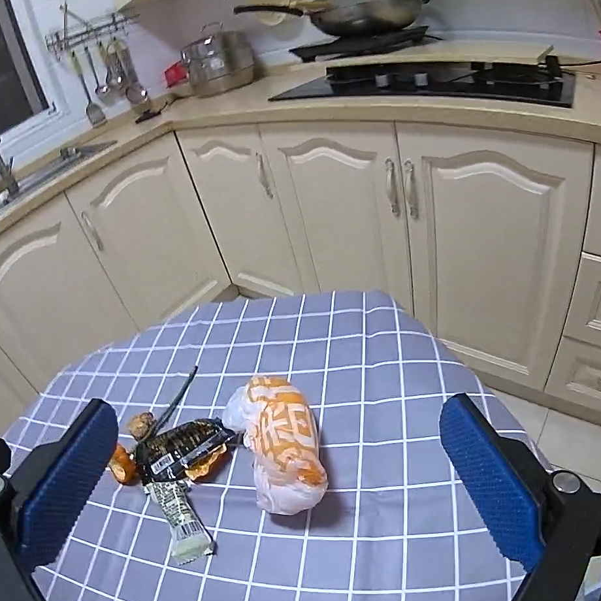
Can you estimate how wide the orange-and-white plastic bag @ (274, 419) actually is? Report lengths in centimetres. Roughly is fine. 5 centimetres
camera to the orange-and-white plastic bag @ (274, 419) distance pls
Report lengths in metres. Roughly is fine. 0.28 metres
